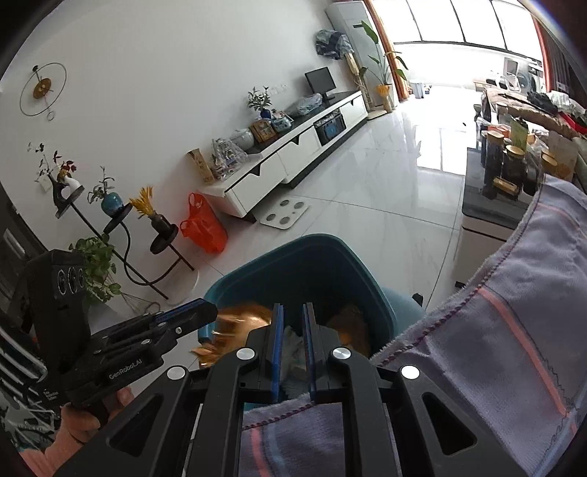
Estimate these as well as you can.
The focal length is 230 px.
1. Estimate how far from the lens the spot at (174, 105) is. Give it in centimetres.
117.3 centimetres.
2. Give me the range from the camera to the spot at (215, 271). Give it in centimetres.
138.4 centimetres.
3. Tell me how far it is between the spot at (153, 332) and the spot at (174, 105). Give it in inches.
65.7 inches.
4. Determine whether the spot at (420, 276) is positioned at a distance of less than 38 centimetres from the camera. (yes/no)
No.
